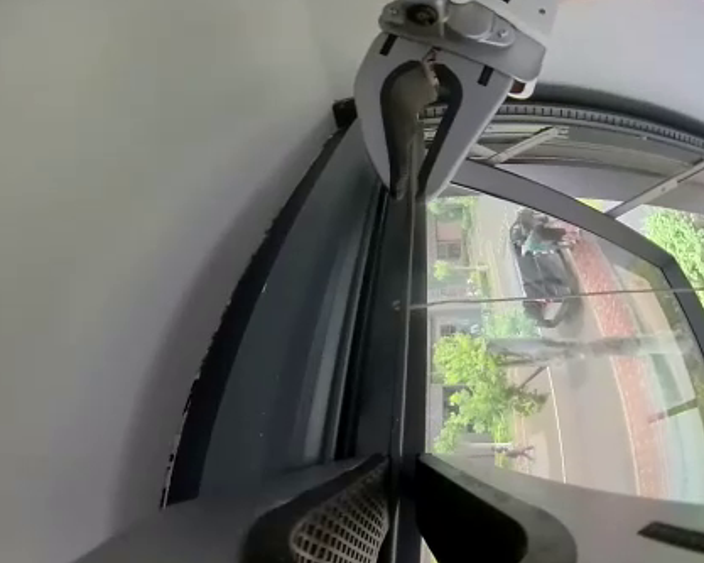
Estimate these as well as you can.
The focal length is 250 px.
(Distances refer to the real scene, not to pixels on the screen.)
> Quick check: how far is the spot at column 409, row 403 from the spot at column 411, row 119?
Approximately 19.0 cm
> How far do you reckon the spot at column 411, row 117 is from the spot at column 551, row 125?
Approximately 36.1 cm
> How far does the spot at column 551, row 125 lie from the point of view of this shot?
Approximately 33.4 cm
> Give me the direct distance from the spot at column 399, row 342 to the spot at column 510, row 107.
Approximately 45.5 cm
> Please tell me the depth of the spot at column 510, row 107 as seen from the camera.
Approximately 34.4 cm
